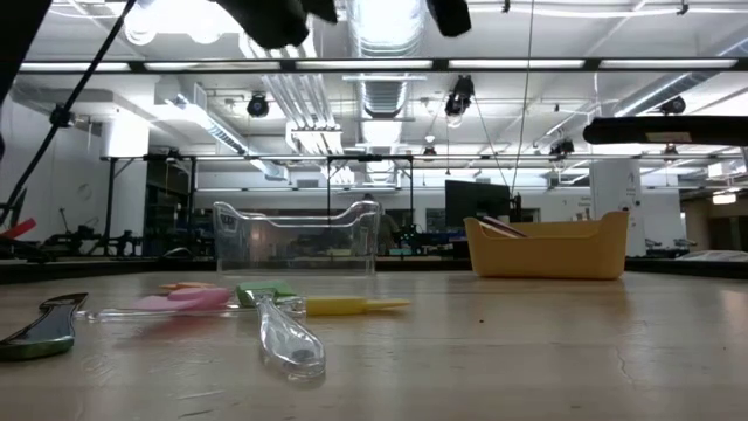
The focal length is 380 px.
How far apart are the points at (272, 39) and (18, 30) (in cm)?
26.7
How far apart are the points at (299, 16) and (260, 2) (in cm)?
4.4
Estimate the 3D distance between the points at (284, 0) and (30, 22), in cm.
28.3
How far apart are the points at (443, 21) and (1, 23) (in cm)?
41.4
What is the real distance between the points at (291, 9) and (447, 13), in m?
0.141
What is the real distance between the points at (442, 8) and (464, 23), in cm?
2.5
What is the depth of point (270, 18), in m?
0.295
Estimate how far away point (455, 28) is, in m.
0.355
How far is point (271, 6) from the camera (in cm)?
28.6
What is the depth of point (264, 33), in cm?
31.0
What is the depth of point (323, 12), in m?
0.291
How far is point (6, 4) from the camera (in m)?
0.353
